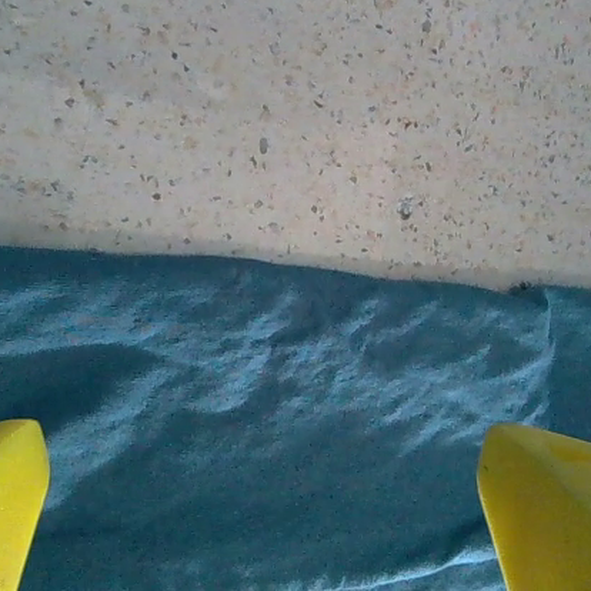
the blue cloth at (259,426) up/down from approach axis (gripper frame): down 7.0cm
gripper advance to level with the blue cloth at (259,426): 7.7cm
